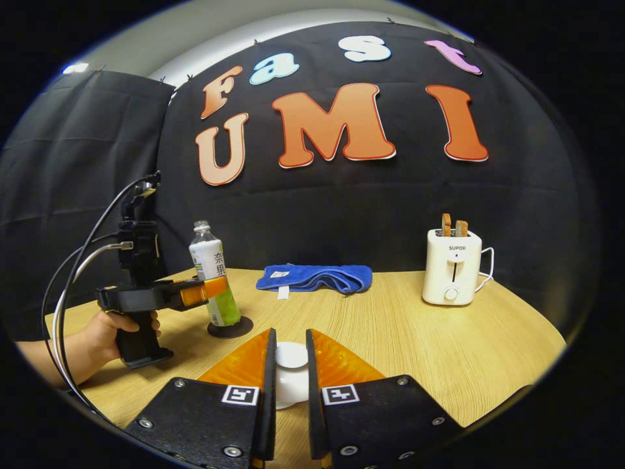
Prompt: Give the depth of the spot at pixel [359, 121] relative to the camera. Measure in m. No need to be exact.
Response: 0.51m.

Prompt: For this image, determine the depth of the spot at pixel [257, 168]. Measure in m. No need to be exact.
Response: 0.66m, roughly.

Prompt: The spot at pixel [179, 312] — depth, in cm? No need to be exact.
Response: Roughly 39cm from the viewpoint.

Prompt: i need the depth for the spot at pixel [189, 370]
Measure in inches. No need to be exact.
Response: That's 8in.

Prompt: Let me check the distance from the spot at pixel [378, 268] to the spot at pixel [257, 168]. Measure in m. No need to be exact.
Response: Somewhere around 0.54m.

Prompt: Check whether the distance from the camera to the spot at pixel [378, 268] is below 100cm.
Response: Yes

